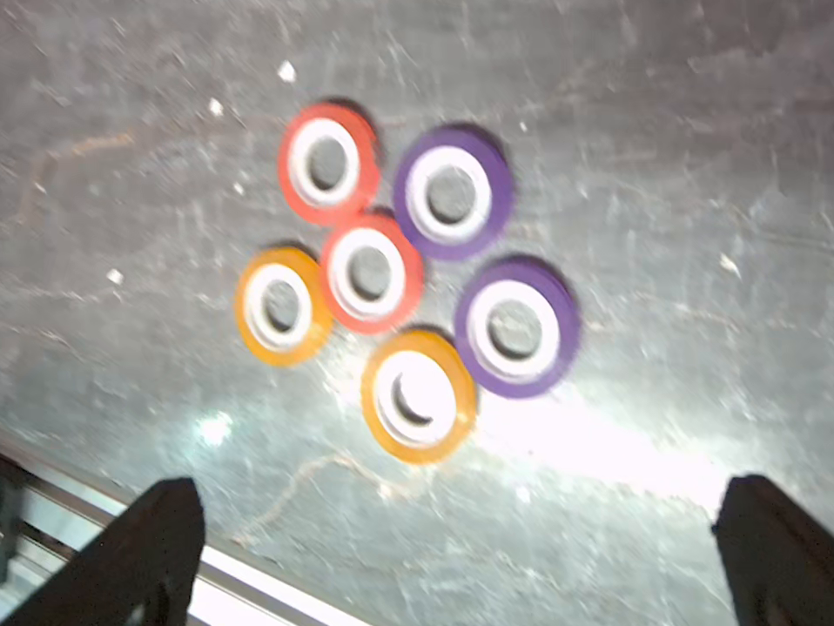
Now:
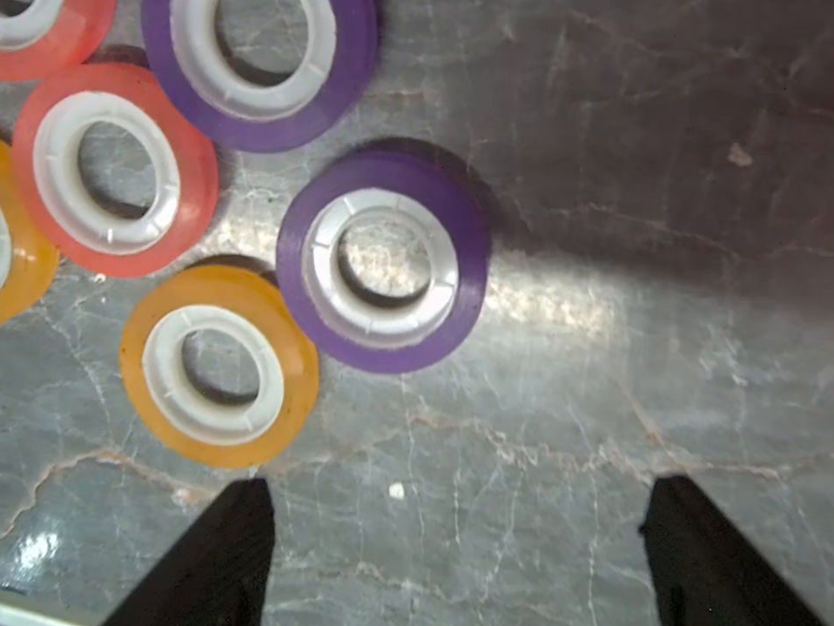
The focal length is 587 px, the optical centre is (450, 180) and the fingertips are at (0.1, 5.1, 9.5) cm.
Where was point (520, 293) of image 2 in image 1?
[598, 351]
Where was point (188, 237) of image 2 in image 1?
[404, 311]
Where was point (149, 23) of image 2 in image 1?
[395, 193]
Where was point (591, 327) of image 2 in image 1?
[645, 375]
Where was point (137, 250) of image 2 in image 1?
[376, 318]
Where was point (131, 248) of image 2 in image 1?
[373, 317]
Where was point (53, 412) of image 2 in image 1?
[313, 426]
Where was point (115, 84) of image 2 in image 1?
[375, 224]
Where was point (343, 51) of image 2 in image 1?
[493, 206]
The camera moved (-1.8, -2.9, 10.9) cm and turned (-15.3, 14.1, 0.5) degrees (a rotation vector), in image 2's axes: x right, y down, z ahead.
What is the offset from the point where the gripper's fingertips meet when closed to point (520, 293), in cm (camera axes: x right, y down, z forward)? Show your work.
In image 1: (598, 351)
Lens distortion: small, but non-square pixels can throw off triangulation
Depth ≈ 15.0 cm
Right of the camera ≈ 1.8 cm
Down from the camera ≈ 2.7 cm
Offset = (right, down, depth) - fingertips = (1.8, 2.7, 15.0) - (0.1, 5.1, 9.5) = (1.7, -2.4, 5.5) cm
If I closed now, would that point be between the fingertips? no
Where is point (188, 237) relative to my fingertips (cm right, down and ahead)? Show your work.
In image 1: (404, 311)
Lens distortion: small, but non-square pixels can throw off triangulation
Depth ≈ 15.1 cm
Right of the camera = (x - centre x) × depth / focal length = (188 - 450) × 15.1 / 587 = -6.7 cm
Down from the camera = (y - centre y) × depth / focal length = (237 - 180) × 15.1 / 587 = 1.5 cm
Offset = (right, down, depth) - fingertips = (-6.7, 1.5, 15.1) - (0.1, 5.1, 9.5) = (-6.8, -3.6, 5.6) cm
If I closed now, would that point be between the fingertips? no
